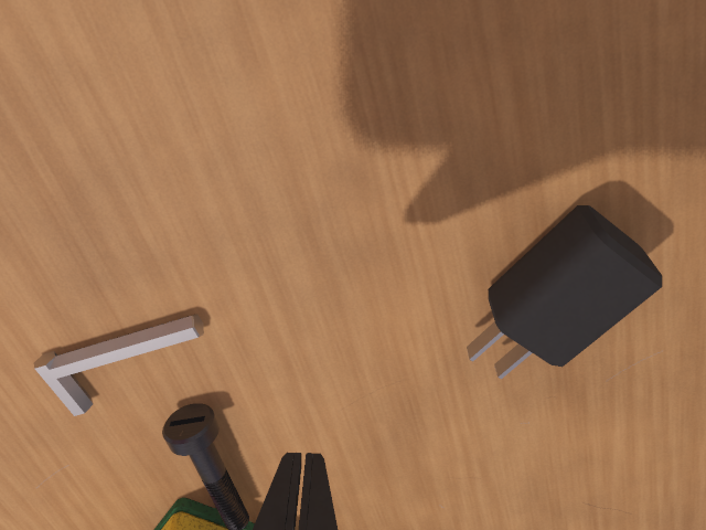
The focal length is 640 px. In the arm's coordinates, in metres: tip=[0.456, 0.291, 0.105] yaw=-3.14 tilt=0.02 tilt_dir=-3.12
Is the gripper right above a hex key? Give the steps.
Hex key: at (107, 353)
Where the gripper would land: (317, 280)
Error right in the image: about -0.070 m
Error up in the image: about -0.026 m
Image right, in the arm's axes = (cos(yaw), sin(yaw)) = (cos(-3.14), sin(-3.14)) = (-1.000, -0.002)
Image up, in the arm's axes = (-sin(yaw), cos(yaw)) = (0.002, -1.000)
Move = error right * image right + error up * image up = -0.070 * (-1.000, -0.002) + (-0.026) * (0.002, -1.000) = (0.070, 0.026) m
Goal = tip + move = (0.456, 0.291) + (0.070, 0.026) = (0.526, 0.317) m
Distance to move = sqrt(0.070^2 + 0.026^2) = 0.075 m
Lined up (within 0.02 m)? 0.075 >= 0.02, so no
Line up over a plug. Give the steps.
Plug: at (567, 292)
Where the gripper would land: (317, 280)
Error right in the image: about 0.072 m
Error up in the image: about 0.013 m
Image right, in the arm's axes = (cos(yaw), sin(yaw)) = (cos(-3.14), sin(-3.14)) = (-1.000, -0.002)
Image up, in the arm's axes = (-sin(yaw), cos(yaw)) = (0.002, -1.000)
Move = error right * image right + error up * image up = 0.072 * (-1.000, -0.002) + 0.013 * (0.002, -1.000) = (-0.072, -0.013) m
Goal = tip + move = (0.456, 0.291) + (-0.072, -0.013) = (0.384, 0.278) m
Distance to move = sqrt((-0.072)^2 + (-0.013)^2) = 0.073 m
Lined up to begin with (within 0.02 m)? 0.073 >= 0.02, so no
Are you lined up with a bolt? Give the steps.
Bolt: at (196, 442)
Where the gripper would land: (317, 280)
Error right in the image: about -0.041 m
Error up in the image: about -0.056 m
Image right, in the arm's axes = (cos(yaw), sin(yaw)) = (cos(-3.14), sin(-3.14)) = (-1.000, -0.002)
Image up, in the arm's axes = (-sin(yaw), cos(yaw)) = (0.002, -1.000)
Move = error right * image right + error up * image up = -0.041 * (-1.000, -0.002) + (-0.056) * (0.002, -1.000) = (0.041, 0.056) m
Goal = tip + move = (0.456, 0.291) + (0.041, 0.056) = (0.497, 0.347) m
Distance to move = sqrt(0.041^2 + 0.056^2) = 0.069 m
Lined up (within 0.02 m)? 0.069 >= 0.02, so no
